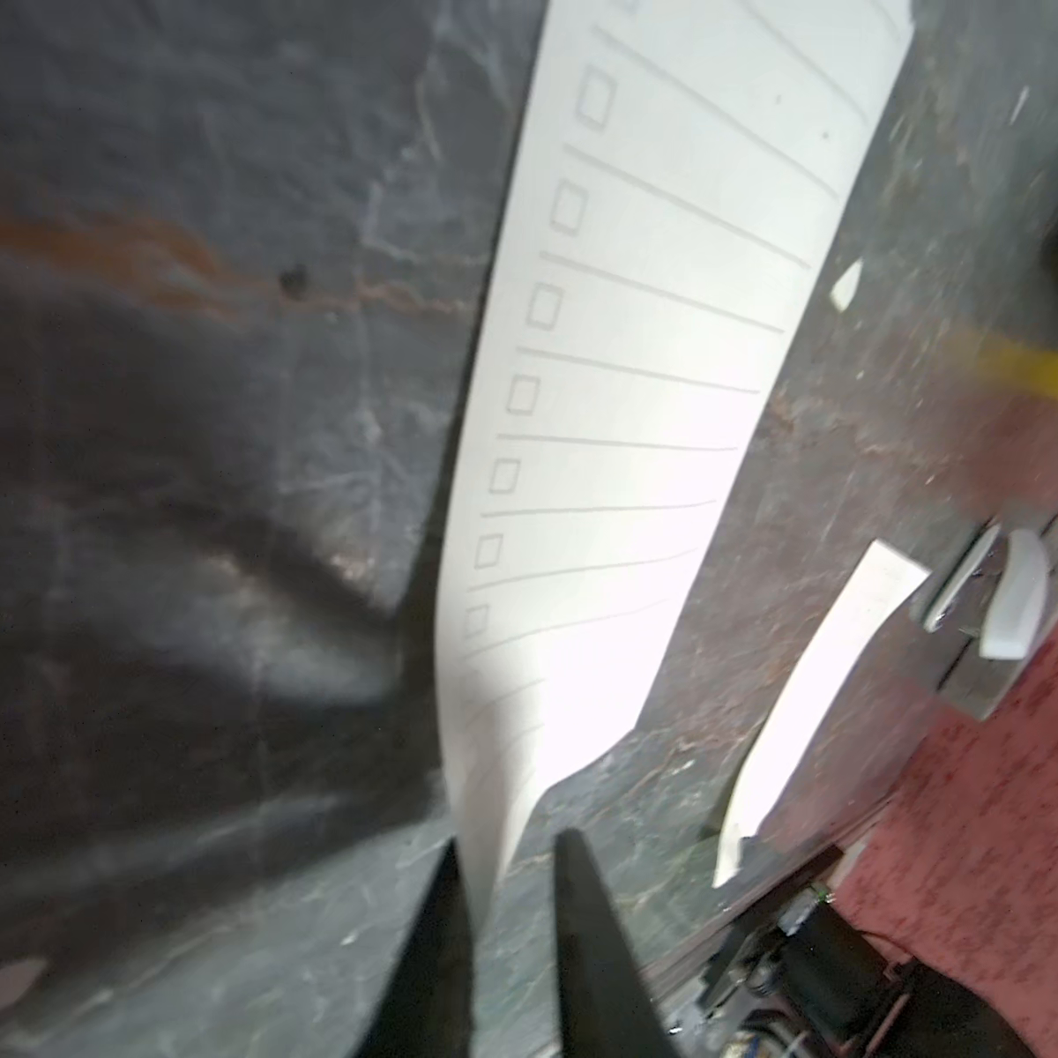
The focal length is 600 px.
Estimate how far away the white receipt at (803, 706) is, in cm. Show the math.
True span ≈ 12.3 cm
Edges: (718, 839), (902, 555)
Apparent span = √((902 - 718)² + (839 - 555)²) = 338 px
Distance from the camera = focal length · true span / apparent span = 600 · 12.3 / 338 = 21.8 cm
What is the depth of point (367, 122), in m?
0.051
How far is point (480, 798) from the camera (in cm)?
9.9
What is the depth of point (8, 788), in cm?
5.7
